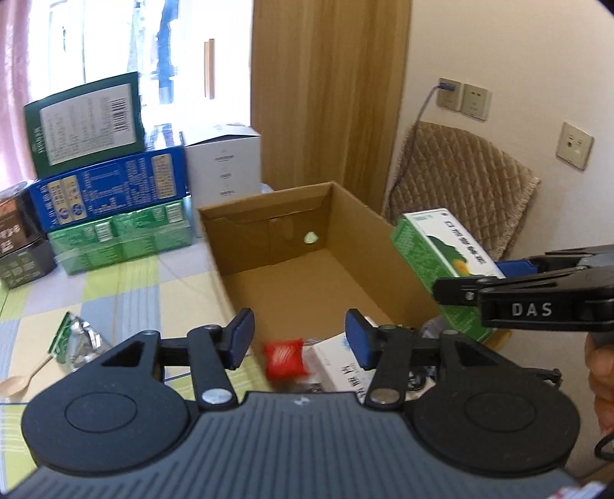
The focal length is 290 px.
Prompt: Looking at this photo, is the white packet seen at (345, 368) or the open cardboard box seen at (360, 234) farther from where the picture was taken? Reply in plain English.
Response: Of the white packet seen at (345, 368) and the open cardboard box seen at (360, 234), the one with the larger depth is the open cardboard box.

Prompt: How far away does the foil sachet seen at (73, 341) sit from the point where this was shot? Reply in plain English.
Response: The foil sachet seen at (73, 341) appears at a camera distance of 10.1 in.

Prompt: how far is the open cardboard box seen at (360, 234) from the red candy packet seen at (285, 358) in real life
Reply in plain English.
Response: A straight line from the red candy packet seen at (285, 358) to the open cardboard box seen at (360, 234) would be 8.2 in long.

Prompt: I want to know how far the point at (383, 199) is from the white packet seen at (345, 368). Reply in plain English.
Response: A straight line from the point at (383, 199) to the white packet seen at (345, 368) would be 32.6 in long.

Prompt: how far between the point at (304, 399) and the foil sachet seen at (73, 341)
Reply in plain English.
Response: The 3D distance between the point at (304, 399) and the foil sachet seen at (73, 341) comes to 14.0 in.

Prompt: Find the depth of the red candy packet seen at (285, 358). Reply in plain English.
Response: From where the picture was taken, the red candy packet seen at (285, 358) is about 10.7 in away.

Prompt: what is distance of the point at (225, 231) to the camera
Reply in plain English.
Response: The distance from the camera to the point at (225, 231) is 15.3 in.

